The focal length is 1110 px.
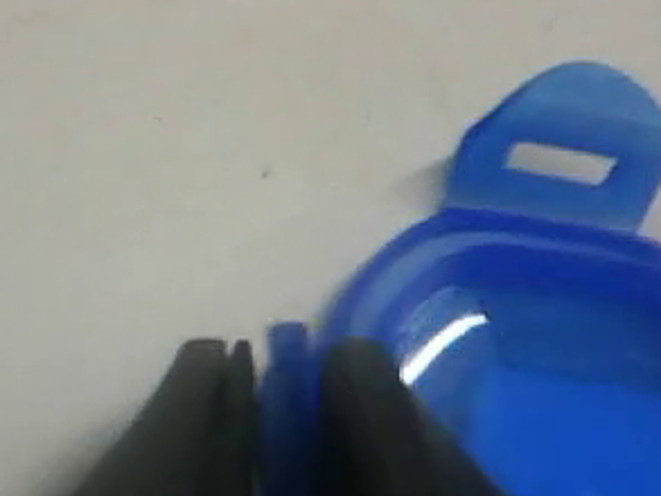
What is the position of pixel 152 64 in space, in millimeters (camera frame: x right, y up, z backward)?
(-25, 26, -155)

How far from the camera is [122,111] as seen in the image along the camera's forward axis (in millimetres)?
150

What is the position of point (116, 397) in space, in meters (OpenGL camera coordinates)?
(-0.026, -0.018, -0.133)

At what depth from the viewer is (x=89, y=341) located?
13.5 cm

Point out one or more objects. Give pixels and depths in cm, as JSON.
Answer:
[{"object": "blue lid", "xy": [596, 476], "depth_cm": 15.7}]

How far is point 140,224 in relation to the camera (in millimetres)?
144

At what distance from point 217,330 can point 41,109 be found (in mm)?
38

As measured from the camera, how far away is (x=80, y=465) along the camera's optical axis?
0.128 meters

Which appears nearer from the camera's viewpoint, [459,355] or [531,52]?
[459,355]

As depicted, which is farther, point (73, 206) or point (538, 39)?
point (538, 39)

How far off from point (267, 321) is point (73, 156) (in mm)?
33

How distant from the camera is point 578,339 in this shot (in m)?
0.164

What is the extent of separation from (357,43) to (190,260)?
4.9 centimetres

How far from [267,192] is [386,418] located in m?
0.060

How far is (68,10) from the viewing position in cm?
15.3

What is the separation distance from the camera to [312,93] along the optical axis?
16.4 centimetres

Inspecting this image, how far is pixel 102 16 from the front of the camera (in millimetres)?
155

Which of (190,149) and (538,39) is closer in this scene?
(190,149)
